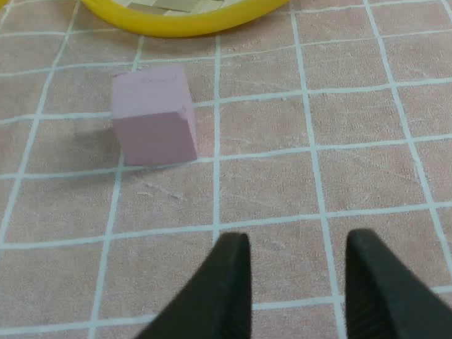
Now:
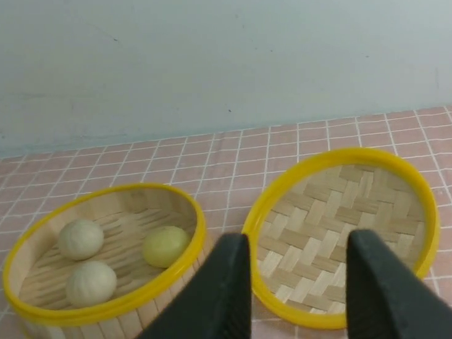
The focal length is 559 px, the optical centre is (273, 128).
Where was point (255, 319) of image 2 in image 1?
[78, 31]
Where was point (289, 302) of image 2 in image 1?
[134, 5]
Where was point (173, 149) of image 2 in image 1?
out of view
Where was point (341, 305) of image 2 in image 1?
[213, 4]
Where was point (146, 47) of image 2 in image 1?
out of view
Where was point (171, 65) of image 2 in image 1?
out of view
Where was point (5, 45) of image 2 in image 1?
out of view
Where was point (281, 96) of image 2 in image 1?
out of view
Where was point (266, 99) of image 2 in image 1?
out of view
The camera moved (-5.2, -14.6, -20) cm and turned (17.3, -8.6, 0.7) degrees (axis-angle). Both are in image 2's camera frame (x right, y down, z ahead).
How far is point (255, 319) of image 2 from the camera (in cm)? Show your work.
In image 1: (78, 31)
Lens distortion: small
With the camera's turn undone = (78, 31) rotated by (-17.3, 8.6, -0.7) degrees = (169, 204)
Disparity in y = 204 − 319 = -115 px
Pixels from centre = 204 − 128 = 76 px
Depth = (focal length × move down − pixels from centre × move ahead) ÷ disparity = (559 × (-14.6) − 76 × (-20)) ÷ (-115) = (-8161.4 − (-1520)) ÷ (-115) = -6641.4 ÷ (-115) = 57.8 cm
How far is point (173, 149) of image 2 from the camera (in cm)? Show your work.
In image 1: out of view, so can't triangulate
Estimated depth ≈ 96.0 cm
